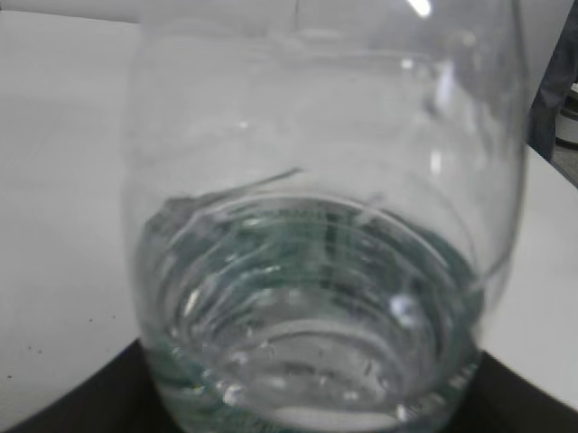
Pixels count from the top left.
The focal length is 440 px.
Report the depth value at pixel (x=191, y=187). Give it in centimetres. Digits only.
27.3
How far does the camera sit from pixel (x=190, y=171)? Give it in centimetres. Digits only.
28.8
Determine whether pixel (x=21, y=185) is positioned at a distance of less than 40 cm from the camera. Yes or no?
yes
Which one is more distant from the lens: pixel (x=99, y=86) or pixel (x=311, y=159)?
pixel (x=99, y=86)
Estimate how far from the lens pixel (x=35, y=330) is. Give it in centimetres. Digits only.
17.1
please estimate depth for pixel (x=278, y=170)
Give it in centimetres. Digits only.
30.5
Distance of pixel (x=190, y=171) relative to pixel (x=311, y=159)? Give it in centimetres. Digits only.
8.8
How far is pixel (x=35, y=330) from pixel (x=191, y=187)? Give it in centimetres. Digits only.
12.3
